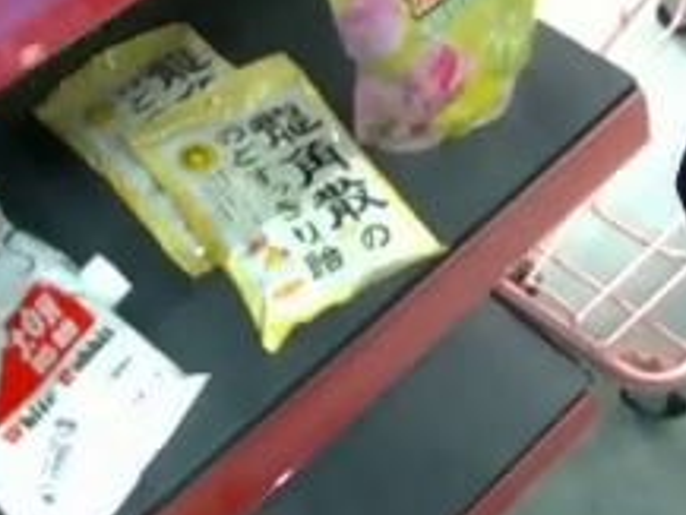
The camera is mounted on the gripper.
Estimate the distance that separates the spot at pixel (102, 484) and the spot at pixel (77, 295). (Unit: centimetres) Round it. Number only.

11

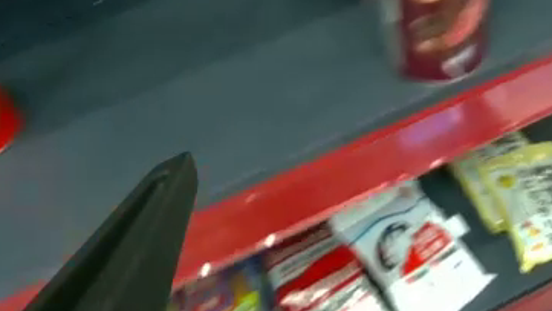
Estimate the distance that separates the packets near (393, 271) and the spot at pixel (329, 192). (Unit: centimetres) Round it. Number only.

37

